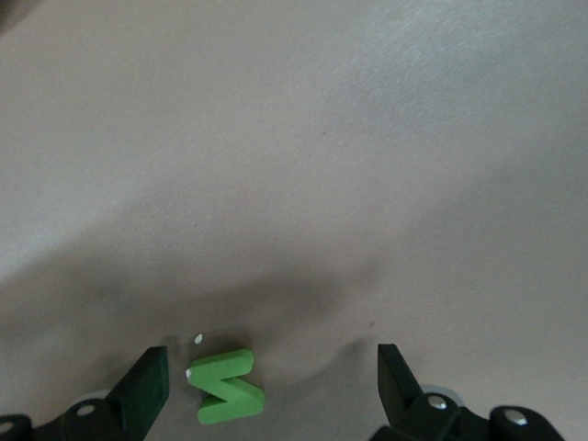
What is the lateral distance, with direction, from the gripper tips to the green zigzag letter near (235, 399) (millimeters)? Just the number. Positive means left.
17
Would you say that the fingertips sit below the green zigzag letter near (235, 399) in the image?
no
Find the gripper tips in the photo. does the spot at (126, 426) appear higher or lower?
lower
